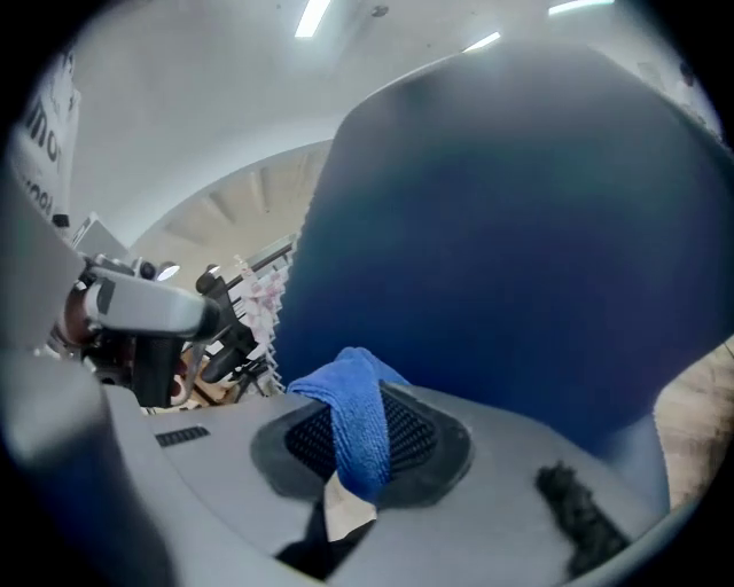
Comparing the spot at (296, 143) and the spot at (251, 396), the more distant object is the spot at (296, 143).
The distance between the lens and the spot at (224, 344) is 1.18 m.
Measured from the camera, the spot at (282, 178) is 4.64 m away.
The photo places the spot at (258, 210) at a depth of 5.54 m.
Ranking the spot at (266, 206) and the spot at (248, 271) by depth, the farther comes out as the spot at (266, 206).
